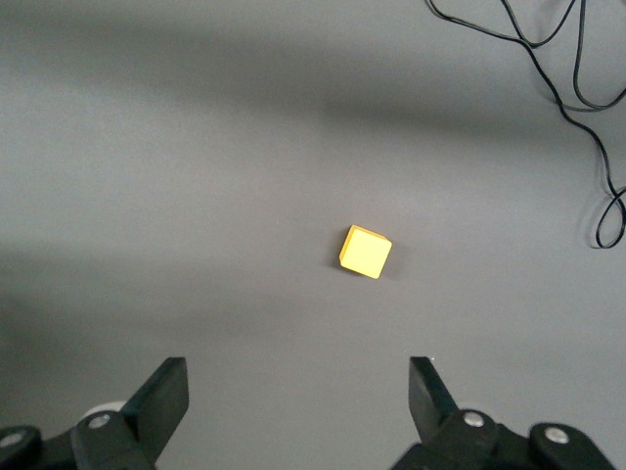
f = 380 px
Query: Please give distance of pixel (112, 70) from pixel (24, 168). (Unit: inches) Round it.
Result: approximately 7 inches
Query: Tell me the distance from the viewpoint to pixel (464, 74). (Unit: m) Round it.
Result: approximately 0.49 metres
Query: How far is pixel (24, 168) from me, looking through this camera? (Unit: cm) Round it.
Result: approximately 51 centimetres
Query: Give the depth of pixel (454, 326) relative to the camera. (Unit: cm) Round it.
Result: approximately 53 centimetres
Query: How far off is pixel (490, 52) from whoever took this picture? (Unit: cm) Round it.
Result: approximately 49 centimetres
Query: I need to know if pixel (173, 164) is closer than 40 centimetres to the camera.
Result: nope
